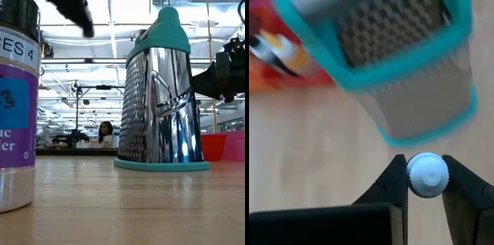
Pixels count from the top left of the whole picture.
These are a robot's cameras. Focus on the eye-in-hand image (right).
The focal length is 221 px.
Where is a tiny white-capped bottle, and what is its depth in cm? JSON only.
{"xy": [427, 175], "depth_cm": 8.3}
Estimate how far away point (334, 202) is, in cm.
33.5
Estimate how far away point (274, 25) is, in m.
0.379
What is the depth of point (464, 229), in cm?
7.0
